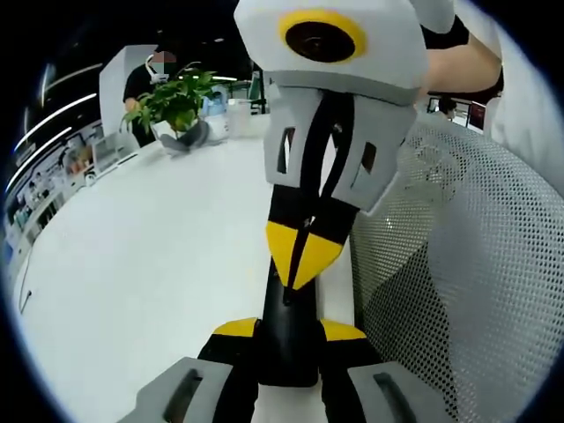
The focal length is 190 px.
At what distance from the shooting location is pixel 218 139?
1.786 ft

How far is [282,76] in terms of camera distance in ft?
0.225

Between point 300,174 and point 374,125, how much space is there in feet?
0.146

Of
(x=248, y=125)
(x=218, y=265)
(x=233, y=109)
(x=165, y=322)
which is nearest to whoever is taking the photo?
(x=165, y=322)

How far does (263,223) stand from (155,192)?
25.2 centimetres

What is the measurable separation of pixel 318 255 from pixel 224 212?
17.0 centimetres

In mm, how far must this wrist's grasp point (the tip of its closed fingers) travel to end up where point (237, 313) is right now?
43

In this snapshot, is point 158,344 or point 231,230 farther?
point 231,230

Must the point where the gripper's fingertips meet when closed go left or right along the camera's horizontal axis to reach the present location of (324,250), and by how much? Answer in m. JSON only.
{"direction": "right", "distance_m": 0.020}

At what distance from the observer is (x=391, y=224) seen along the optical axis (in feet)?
0.586

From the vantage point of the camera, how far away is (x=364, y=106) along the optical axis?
0.071 m

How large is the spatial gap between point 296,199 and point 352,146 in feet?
0.128

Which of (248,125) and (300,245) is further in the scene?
(248,125)

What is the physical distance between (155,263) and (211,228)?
8.0cm

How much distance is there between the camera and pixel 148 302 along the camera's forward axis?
124 millimetres

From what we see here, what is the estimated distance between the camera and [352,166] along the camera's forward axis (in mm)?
82

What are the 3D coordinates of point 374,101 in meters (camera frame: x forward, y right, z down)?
(0.068, 0.040, -0.060)

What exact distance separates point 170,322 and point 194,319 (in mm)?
23

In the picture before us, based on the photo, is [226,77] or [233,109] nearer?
[233,109]

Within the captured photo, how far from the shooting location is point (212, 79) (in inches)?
17.41

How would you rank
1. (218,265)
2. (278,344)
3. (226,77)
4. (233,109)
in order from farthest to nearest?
(226,77) > (233,109) > (218,265) > (278,344)

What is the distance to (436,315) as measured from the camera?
10.0cm

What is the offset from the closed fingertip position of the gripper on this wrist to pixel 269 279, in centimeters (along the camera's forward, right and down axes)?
(1.0, -1.4, -1.2)

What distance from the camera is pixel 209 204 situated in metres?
0.247

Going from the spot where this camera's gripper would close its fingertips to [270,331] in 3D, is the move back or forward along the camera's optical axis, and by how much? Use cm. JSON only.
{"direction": "back", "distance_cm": 2.4}

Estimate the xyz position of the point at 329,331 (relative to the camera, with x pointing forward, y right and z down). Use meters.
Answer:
(0.086, 0.019, 0.055)

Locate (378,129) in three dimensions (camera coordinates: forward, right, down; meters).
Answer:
(0.072, 0.041, -0.046)
